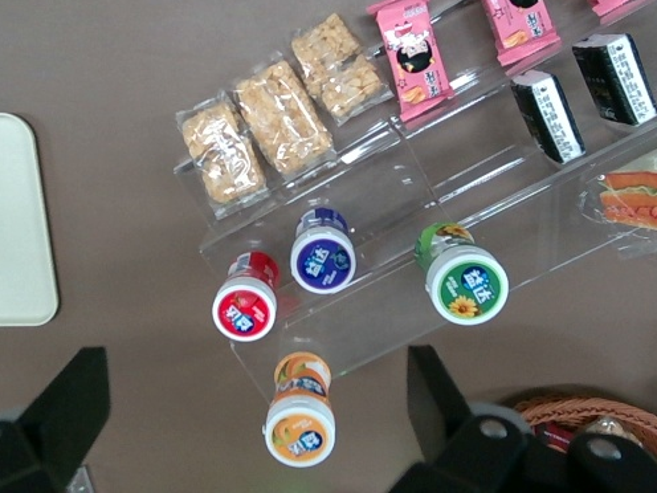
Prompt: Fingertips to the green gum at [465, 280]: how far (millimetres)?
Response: Something like 243mm.

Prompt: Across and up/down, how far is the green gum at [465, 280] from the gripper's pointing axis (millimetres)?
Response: To center the green gum at [465, 280] on the tool axis, the gripper moves 129mm to the right and 46mm down.

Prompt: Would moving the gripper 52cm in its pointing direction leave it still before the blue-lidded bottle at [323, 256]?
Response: nope

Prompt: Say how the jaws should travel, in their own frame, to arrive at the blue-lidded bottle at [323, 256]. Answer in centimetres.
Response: In gripper coordinates, the offset from the fingertips to the blue-lidded bottle at [323, 256] is 3.3cm to the right, 4.9cm down and 26.9cm forward.

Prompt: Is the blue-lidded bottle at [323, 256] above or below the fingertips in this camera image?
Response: The blue-lidded bottle at [323, 256] appears above the fingertips in the camera image.

